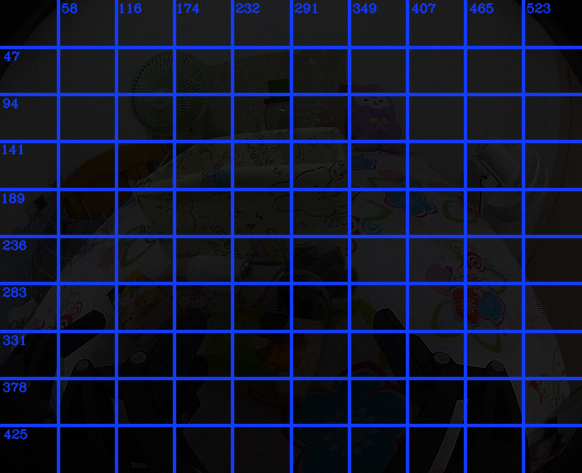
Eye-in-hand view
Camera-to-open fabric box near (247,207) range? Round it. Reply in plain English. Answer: Looking through the camera, the open fabric box near (247,207) is about 17 cm away.
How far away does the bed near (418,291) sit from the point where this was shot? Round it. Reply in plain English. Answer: The scene depth at the bed near (418,291) is 17 cm.
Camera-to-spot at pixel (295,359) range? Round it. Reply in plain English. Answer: Relative to the camera, the spot at pixel (295,359) sits at a depth of 12 cm.
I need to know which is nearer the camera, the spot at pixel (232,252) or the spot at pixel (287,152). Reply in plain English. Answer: Of the spot at pixel (232,252) and the spot at pixel (287,152), the lower depth value goes to the spot at pixel (232,252).
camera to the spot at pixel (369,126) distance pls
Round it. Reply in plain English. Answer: In camera coordinates, the spot at pixel (369,126) has a depth of 45 cm.
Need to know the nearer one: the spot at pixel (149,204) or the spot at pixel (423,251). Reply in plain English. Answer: When the spot at pixel (149,204) and the spot at pixel (423,251) are compared by distance to the camera, the closer is the spot at pixel (149,204).
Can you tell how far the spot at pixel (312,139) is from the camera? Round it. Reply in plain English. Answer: The camera is separated from the spot at pixel (312,139) by 26 cm.
